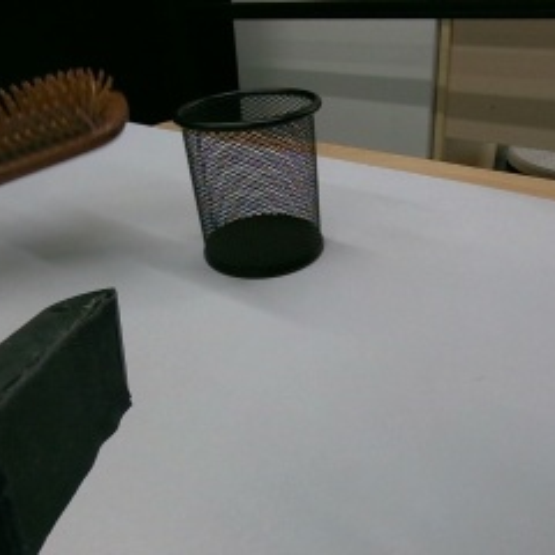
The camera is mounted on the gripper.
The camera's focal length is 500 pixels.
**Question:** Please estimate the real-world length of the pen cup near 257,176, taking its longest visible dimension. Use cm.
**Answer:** close to 12.6 cm

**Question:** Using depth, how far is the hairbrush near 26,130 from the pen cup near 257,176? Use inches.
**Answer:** That's roughly 6.1 in.

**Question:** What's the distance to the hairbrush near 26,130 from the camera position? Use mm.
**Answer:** It's 315 mm away.

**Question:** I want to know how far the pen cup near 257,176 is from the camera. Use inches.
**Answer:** 11.4 in.

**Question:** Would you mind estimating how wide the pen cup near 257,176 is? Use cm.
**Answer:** I'd put it at 7.7 cm.

